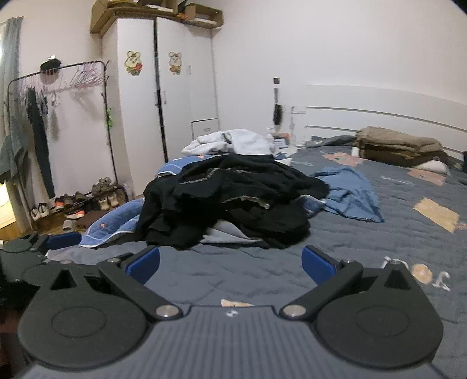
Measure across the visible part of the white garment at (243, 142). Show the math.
Actual span ≈ 50.0 cm
Edges: (190, 142), (273, 142)
Span in the image = 273 - 190 = 83 px
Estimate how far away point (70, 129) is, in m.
1.637
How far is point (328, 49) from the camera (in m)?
1.359
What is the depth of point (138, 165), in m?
1.876
